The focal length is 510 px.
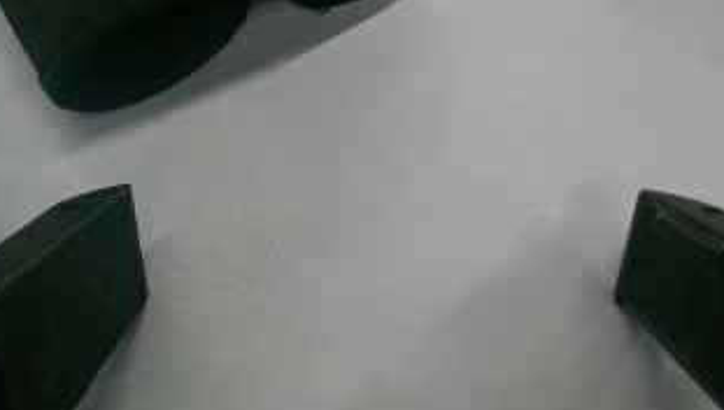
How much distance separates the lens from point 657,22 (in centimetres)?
13.4

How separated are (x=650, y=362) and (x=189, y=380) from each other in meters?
0.086

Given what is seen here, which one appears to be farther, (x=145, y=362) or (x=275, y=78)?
(x=275, y=78)

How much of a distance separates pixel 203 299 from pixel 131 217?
0.072 feet

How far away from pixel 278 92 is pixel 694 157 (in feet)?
0.316

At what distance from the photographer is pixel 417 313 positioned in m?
0.097

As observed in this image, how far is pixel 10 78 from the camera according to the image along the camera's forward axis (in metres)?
0.116

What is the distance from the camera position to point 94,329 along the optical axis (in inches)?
2.81

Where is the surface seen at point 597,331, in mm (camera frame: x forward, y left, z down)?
(97, -45, 24)

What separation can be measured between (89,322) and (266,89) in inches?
2.63

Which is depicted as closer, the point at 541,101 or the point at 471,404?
the point at 471,404

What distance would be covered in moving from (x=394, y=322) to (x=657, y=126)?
0.257 ft

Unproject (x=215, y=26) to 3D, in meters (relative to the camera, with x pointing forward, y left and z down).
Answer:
(0.123, 0.036, -0.043)

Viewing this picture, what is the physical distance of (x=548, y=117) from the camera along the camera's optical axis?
0.390 feet

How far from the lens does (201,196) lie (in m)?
0.105

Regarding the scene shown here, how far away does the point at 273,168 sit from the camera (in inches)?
4.29

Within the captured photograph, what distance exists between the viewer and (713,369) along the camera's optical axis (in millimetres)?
69

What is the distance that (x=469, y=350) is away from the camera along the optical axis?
0.094 metres

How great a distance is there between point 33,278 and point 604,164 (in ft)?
0.360

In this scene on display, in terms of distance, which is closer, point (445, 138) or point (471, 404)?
point (471, 404)

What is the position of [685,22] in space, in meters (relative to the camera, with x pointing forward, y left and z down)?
(0.135, -0.084, -0.048)
